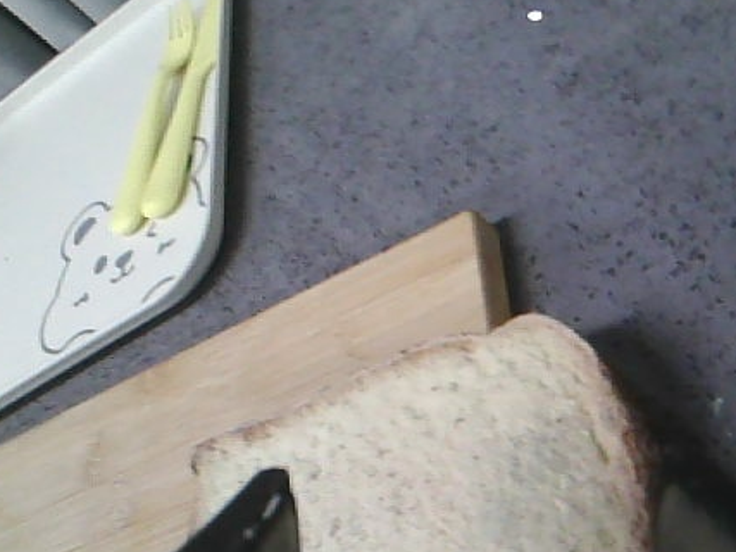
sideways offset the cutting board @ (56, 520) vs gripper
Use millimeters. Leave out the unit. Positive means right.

-157

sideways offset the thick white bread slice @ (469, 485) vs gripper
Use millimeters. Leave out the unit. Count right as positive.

-3

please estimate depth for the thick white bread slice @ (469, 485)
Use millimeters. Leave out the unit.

205

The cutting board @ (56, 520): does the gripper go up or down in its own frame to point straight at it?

down

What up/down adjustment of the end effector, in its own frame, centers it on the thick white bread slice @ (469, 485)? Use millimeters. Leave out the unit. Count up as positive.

-46

